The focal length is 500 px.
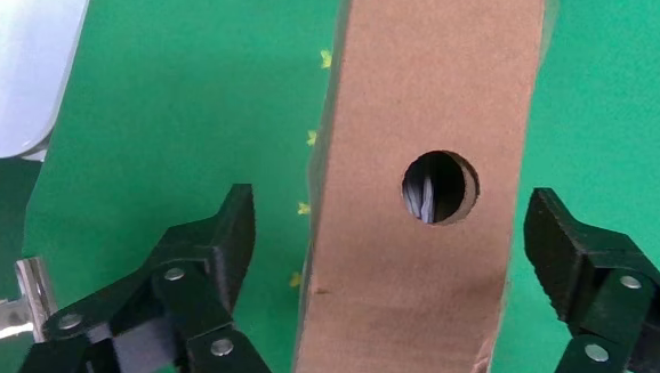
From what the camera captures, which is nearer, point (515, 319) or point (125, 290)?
point (125, 290)

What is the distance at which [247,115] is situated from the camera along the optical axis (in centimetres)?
38.6

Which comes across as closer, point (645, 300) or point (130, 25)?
point (645, 300)

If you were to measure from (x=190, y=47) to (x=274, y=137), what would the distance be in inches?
3.78

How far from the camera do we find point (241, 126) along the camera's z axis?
38.6 cm

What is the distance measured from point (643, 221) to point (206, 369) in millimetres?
379

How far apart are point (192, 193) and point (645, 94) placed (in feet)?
1.17

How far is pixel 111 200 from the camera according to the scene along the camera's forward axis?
0.39 meters

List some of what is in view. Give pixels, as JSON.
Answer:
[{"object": "box", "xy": [434, 73]}]

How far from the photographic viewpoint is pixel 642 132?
363 mm

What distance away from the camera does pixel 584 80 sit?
36.7cm

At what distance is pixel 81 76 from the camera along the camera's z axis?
39.6 centimetres

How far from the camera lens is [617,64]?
1.197 ft

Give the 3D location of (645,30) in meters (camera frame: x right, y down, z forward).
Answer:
(0.243, -0.121, 0.364)

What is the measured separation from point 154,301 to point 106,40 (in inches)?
13.59

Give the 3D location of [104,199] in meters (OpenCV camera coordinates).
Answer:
(-0.172, 0.009, 0.392)

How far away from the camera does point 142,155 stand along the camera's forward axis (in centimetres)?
39.1

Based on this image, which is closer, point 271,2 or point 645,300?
point 645,300
